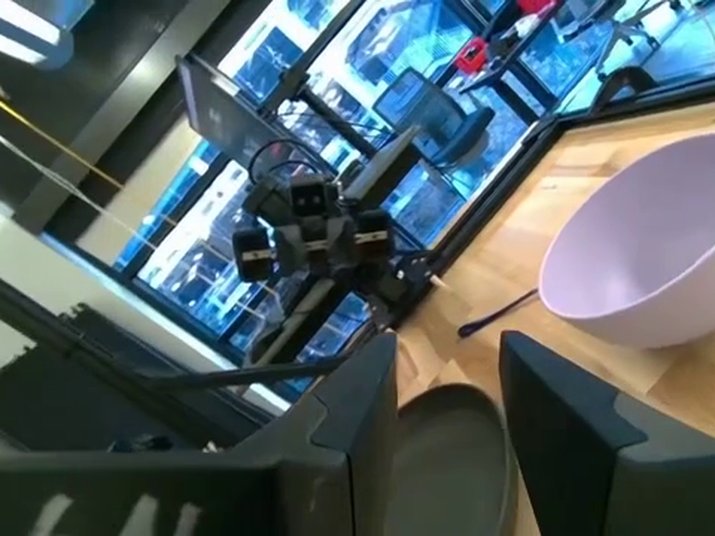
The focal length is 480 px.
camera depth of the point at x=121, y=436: 3.0 m
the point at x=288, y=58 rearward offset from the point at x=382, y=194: 2.5 m
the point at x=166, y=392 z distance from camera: 0.8 m
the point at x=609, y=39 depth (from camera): 3.4 m
